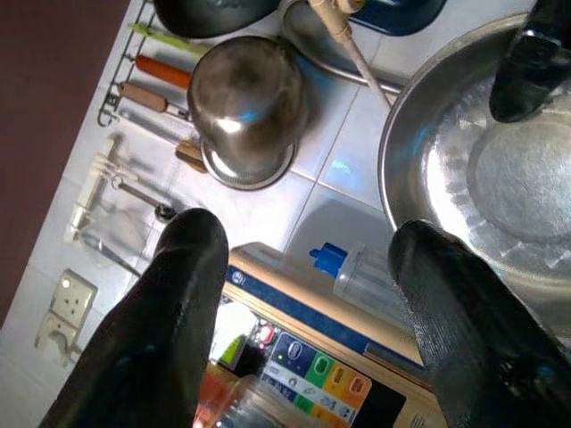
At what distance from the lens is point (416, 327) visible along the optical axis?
0.09 m

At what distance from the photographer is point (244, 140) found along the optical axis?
47.2cm

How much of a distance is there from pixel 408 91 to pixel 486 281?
185 millimetres

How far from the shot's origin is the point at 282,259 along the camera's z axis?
1.398 ft

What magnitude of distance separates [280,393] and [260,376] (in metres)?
0.03

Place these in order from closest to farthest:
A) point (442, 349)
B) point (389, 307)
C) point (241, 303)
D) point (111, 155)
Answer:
point (442, 349)
point (389, 307)
point (241, 303)
point (111, 155)

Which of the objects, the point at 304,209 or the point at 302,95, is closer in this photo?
the point at 302,95

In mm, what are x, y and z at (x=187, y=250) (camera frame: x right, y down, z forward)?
(-22, 8, 80)

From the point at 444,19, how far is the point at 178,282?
59.1 cm

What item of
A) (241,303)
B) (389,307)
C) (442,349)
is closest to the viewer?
(442,349)

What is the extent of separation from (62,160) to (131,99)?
0.19 metres

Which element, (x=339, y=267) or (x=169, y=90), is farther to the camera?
(x=169, y=90)

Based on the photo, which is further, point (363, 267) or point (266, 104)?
point (266, 104)

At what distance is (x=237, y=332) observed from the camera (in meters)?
0.38

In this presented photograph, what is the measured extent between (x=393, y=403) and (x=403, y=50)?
467 millimetres

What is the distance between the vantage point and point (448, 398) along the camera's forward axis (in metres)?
0.07

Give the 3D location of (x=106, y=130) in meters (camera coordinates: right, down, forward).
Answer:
(-0.333, -0.153, 0.654)

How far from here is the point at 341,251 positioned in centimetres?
37.0

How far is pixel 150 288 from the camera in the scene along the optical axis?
66 mm

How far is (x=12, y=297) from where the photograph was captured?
71.0 centimetres

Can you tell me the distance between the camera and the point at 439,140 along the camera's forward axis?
25.4cm

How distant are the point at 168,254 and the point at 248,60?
44.3 cm

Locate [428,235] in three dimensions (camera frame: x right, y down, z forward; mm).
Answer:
(36, 6, 92)
